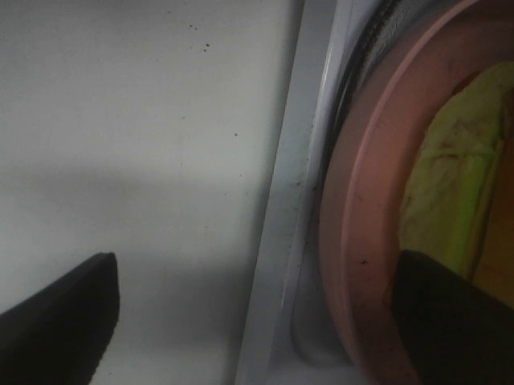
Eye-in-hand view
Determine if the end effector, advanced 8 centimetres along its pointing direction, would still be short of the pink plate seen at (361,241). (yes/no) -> no
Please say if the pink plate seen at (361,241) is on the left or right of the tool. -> Should be right.
